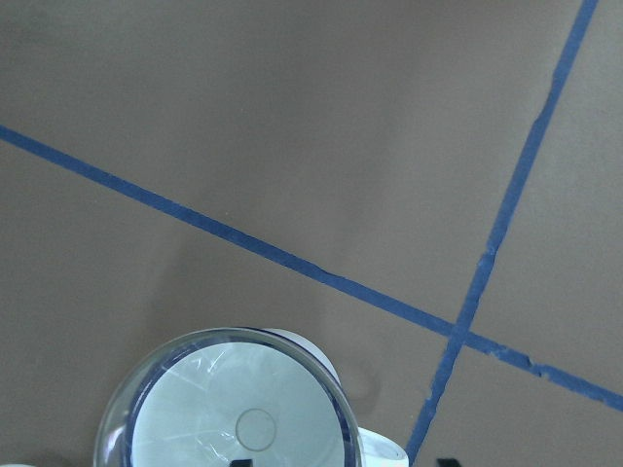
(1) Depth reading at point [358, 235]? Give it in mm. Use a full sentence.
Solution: The estimated depth of point [358, 235] from the camera is 311 millimeters.
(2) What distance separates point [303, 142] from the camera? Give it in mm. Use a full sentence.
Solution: From where the picture was taken, point [303, 142] is about 323 millimeters away.
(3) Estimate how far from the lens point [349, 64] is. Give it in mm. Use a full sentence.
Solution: Point [349, 64] is at a depth of 328 millimeters.
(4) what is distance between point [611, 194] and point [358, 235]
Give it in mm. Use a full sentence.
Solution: Point [611, 194] and point [358, 235] are 171 millimeters apart.
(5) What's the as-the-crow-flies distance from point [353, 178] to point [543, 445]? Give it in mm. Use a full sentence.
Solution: The distance from point [353, 178] to point [543, 445] is 211 millimeters.
